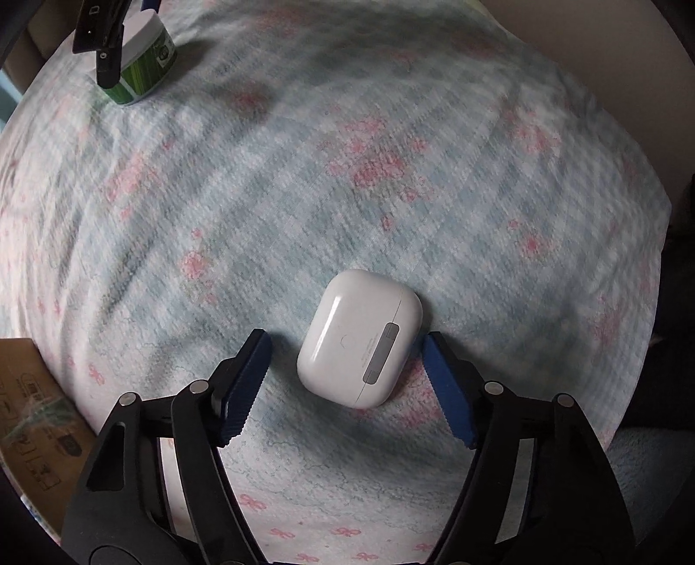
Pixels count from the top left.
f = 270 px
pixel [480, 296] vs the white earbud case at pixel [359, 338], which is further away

pixel [480, 296]

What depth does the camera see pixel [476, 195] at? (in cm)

12.6 centimetres

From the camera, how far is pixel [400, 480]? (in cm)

11.0 centimetres

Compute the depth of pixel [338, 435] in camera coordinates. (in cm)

11.0 centimetres

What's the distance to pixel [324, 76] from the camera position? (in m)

0.133 metres

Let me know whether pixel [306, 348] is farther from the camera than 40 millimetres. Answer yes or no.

yes

